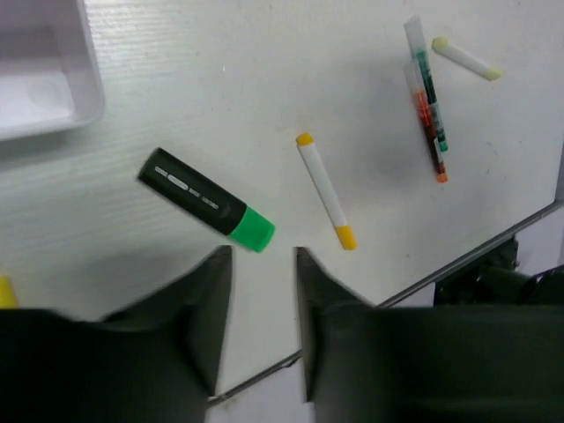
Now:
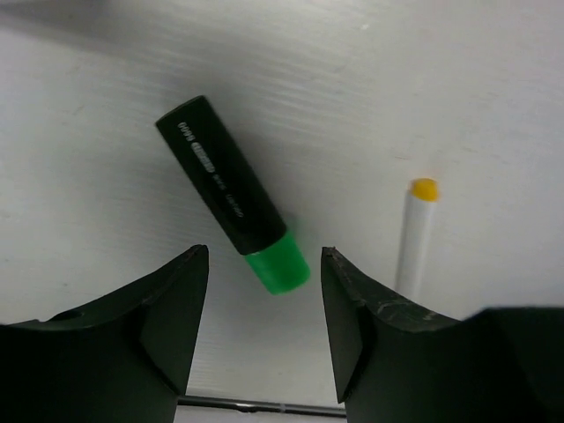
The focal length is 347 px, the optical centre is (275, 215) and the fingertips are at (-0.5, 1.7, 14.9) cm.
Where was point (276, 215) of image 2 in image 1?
[236, 199]
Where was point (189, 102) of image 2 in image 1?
[153, 153]
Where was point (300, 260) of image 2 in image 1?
[264, 220]
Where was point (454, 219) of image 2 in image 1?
[330, 148]
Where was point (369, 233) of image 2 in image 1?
[291, 183]
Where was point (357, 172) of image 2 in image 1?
[263, 150]
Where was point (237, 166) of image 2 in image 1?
[198, 178]
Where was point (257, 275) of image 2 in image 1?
[242, 243]
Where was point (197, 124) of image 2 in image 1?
[164, 164]
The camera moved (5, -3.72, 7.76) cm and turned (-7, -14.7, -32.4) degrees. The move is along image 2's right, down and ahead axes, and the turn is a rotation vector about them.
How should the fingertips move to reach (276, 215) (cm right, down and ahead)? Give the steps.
Same point in image 1: (236, 199)
Lens distortion: small
Without the rotation = (236, 199) rotated by (7, 14.7, 32.4) degrees = (348, 164)
Parallax in x = 348 - 276 = 72 px
Pixels from centre = 348 - 275 = 73 px
Depth = (focal length * move right - pixels from centre * move ahead) / parallax = (347 * 5 - 73 * 7.76) / 72 = (1735 - 566.48) / 72 = 1168.52 / 72 = 16.2 cm
Right of the camera = (x - centre x) * depth / focal length = (276 - 275) * 16.2 / 347 = 0.0 cm
Down from the camera = (y - centre y) * depth / focal length = (215 - 215) * 16.2 / 347 = 0.0 cm
From the fingertips = (right, down, depth) - fingertips = (0.0, 0.0, 16.2) - (-0.5, 1.7, 14.9) = (0.5, -1.7, 1.3) cm
Is that point where the fingertips would close? no
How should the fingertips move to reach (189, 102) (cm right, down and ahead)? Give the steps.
Same point in image 1: (153, 153)
Lens distortion: small
Without the rotation = (153, 153) rotated by (7, 14.7, 32.4) degrees = (302, 82)
Parallax in x = 302 - 189 = 113 px
Pixels from centre = 302 - 275 = 27 px
Depth = (focal length * move right - pixels from centre * move ahead) / parallax = (347 * 5 - 27 * 7.76) / 113 = (1735 - 209.52) / 113 = 1525.48 / 113 = 13.5 cm
Right of the camera = (x - centre x) * depth / focal length = (189 - 275) * 13.5 / 347 = -3.3 cm
Down from the camera = (y - centre y) * depth / focal length = (102 - 215) * 13.5 / 347 = -4.4 cm
From the fingertips = (right, down, depth) - fingertips = (-3.3, -4.4, 13.5) - (-0.5, 1.7, 14.9) = (-2.8, -6.1, -1.4) cm
Is that point where the fingertips would close? no
